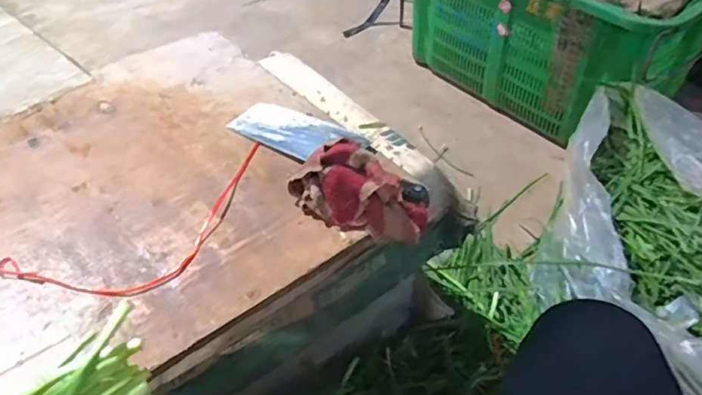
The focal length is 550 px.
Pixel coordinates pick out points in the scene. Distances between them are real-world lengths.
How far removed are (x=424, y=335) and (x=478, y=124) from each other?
70.8 cm

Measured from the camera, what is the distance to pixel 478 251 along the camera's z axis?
1.06 m

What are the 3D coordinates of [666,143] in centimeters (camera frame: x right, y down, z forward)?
(54.1, -9.3, 93.2)

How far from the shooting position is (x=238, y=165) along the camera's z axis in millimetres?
659

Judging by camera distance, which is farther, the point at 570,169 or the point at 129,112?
the point at 570,169

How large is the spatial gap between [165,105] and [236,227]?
266mm

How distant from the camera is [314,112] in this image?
0.74 meters

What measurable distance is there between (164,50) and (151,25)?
1131 mm

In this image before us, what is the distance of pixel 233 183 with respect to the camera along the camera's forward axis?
0.62m

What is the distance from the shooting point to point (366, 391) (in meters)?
0.75

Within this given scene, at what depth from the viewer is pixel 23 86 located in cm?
152.8

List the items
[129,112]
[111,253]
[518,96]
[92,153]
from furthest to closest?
[518,96] → [129,112] → [92,153] → [111,253]

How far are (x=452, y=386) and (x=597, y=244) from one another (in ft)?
0.96

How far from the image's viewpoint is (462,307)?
905mm

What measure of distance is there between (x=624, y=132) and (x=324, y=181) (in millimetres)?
761

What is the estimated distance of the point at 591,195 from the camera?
0.83 meters

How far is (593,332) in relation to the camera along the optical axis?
1.781ft

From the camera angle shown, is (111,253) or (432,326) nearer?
(111,253)

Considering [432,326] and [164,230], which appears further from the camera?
[432,326]

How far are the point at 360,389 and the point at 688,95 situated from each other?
112.7 cm

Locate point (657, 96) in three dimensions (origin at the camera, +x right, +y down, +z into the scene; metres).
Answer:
(0.568, -0.187, 1.005)

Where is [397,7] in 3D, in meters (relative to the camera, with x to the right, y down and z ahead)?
(0.153, -0.625, 1.786)

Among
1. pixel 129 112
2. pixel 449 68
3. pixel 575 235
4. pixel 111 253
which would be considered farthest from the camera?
pixel 449 68
